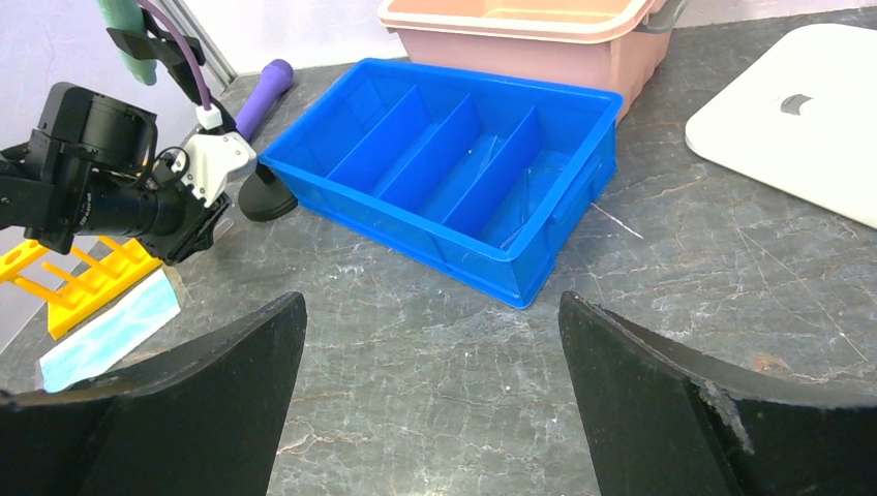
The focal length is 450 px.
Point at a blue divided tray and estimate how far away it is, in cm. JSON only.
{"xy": [449, 159], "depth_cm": 50.9}
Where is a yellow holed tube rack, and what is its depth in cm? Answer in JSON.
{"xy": [114, 273], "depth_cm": 58.0}
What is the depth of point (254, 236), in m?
0.566
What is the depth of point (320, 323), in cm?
45.1
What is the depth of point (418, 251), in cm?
43.8
